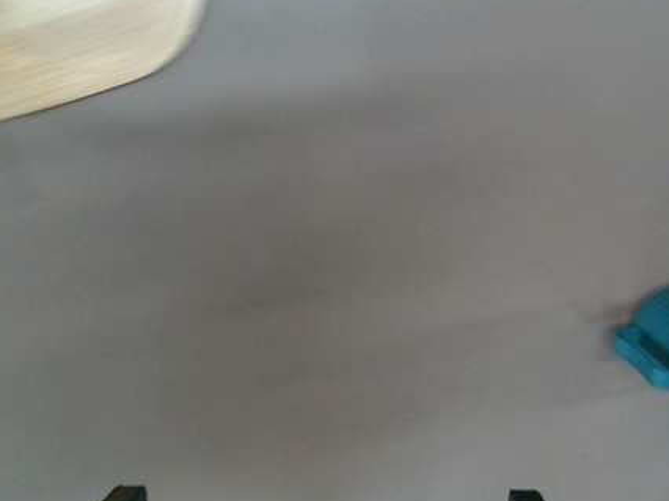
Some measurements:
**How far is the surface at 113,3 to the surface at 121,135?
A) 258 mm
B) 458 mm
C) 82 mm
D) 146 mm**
C)

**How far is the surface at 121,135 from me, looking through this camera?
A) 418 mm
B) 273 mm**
A)

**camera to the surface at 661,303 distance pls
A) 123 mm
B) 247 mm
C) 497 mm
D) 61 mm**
C)

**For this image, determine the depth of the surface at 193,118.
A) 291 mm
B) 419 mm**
B)

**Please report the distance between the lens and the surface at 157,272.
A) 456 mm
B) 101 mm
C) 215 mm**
A)

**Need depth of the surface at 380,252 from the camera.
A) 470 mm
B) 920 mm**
A)

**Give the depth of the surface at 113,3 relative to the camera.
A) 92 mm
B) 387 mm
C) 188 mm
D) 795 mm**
B)

